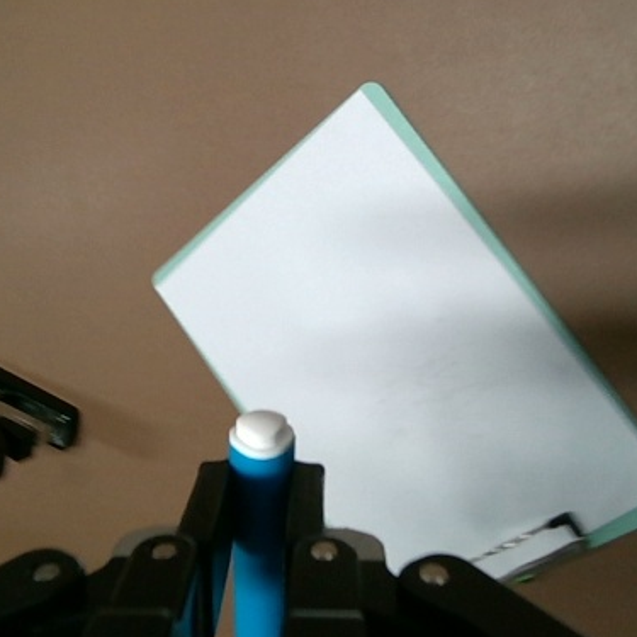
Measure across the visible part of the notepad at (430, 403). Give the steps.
Actual size ≈ 30.2 cm
Edges: (259, 181), (549, 558)
Apparent size = √((549 - 259)² + (558 - 181)²) = 476 px
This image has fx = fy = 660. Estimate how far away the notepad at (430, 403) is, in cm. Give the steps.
Distance = focal length · actual size / apparent size = 660 · 30.2 / 476 = 41.9 cm
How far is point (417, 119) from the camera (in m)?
0.397
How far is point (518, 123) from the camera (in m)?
0.375
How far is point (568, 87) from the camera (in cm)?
36.1
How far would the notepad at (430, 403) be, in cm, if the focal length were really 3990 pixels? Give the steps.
Distance = focal length · actual size / apparent size = 3990 · 30.2 / 476 = 253.1 cm
